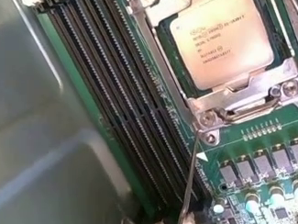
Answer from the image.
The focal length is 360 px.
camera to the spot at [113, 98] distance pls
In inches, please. 8.2 inches
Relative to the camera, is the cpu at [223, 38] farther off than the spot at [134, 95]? no
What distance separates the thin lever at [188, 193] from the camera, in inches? 7.9 inches
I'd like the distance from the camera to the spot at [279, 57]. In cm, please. 16.8 centimetres
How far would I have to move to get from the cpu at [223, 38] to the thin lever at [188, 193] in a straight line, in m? 0.087 metres
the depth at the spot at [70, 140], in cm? 20.4 centimetres
